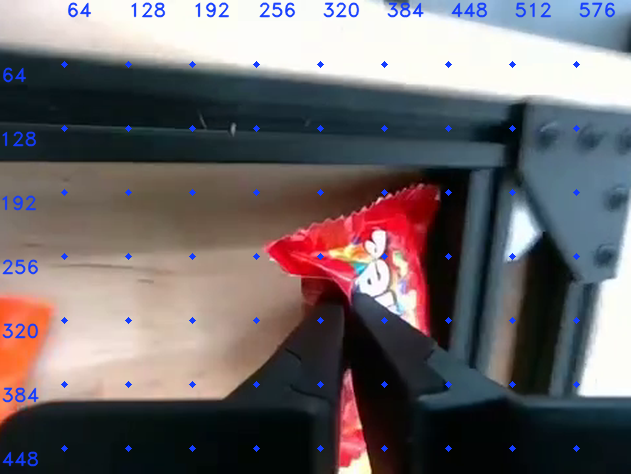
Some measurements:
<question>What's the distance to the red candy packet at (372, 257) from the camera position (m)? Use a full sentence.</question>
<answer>The camera sees the red candy packet at (372, 257) at a depth of 0.119 m.</answer>
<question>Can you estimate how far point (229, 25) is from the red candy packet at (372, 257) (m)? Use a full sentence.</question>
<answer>The estimated distance from point (229, 25) to the red candy packet at (372, 257) is 0.070 m.</answer>
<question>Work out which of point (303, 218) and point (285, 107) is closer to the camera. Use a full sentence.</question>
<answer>For point (303, 218) versus point (285, 107), closer to the camera is point (285, 107).</answer>
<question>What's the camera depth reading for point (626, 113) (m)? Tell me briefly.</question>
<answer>Point (626, 113) appears at a camera distance of 0.155 m.</answer>
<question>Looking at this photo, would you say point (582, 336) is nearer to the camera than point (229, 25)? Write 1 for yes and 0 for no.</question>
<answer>0</answer>
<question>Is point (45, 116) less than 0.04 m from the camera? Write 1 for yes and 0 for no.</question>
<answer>0</answer>
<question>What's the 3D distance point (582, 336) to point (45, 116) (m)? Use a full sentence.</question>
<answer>Taking depth into account, point (582, 336) and point (45, 116) are 0.199 m apart.</answer>
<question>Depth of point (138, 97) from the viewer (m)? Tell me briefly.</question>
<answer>The depth at point (138, 97) is 0.091 m.</answer>
